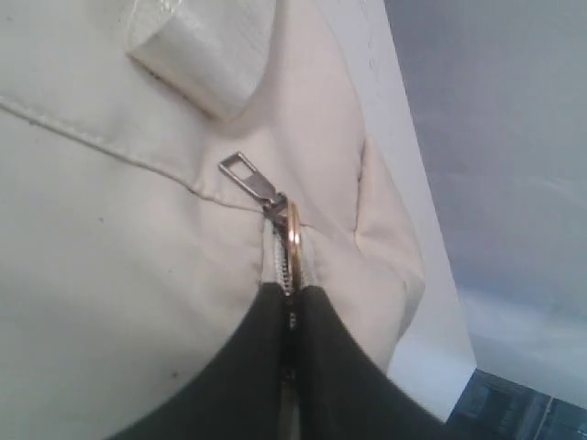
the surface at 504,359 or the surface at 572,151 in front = the surface at 572,151
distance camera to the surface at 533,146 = 0.403 m
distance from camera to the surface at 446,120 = 0.445 m
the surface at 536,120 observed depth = 0.386 m
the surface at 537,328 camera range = 0.536 m
